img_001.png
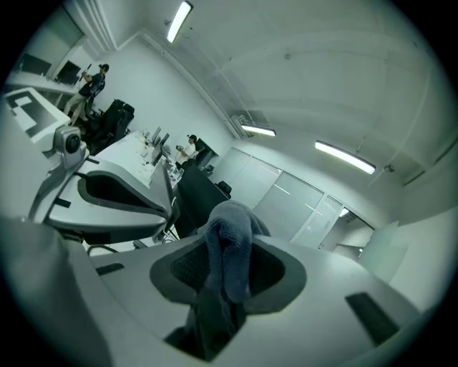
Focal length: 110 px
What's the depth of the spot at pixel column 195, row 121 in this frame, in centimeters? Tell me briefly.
Estimated at 322 cm.

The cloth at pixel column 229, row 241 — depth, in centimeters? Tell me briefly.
Roughly 7 cm from the viewpoint.

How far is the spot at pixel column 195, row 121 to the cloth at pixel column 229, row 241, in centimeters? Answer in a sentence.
The distance is about 389 cm.

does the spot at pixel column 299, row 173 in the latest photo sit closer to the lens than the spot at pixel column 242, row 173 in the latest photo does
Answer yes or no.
yes

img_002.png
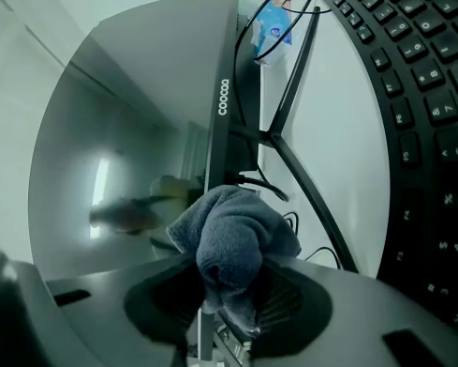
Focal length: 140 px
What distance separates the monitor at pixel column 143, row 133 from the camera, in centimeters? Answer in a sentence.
It's 245 cm away.

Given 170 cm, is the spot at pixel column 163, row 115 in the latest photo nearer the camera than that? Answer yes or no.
no

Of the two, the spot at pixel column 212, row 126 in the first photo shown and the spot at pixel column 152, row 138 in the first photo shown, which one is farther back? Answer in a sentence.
The spot at pixel column 212, row 126 in the first photo shown is further.

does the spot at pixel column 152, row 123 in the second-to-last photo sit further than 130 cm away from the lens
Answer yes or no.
yes

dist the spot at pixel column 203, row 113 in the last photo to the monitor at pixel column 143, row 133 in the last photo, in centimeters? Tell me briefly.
125 cm

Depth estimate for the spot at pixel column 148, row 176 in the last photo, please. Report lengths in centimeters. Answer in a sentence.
Its depth is about 248 cm.

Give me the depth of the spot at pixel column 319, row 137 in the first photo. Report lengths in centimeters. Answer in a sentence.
The depth is 226 cm.

